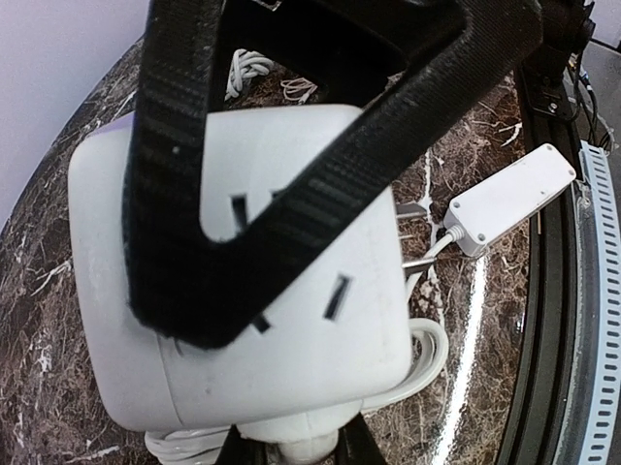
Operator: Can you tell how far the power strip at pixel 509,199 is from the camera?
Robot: 26 cm.
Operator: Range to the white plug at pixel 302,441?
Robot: 6 cm.
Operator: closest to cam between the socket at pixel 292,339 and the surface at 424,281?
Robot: The socket at pixel 292,339.
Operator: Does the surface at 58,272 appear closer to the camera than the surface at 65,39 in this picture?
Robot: Yep.
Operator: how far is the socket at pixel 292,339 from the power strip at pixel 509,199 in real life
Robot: 28 cm.
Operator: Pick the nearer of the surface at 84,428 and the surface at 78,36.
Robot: The surface at 84,428.
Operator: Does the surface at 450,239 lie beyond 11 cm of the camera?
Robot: Yep.
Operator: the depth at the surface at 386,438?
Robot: 22 cm.
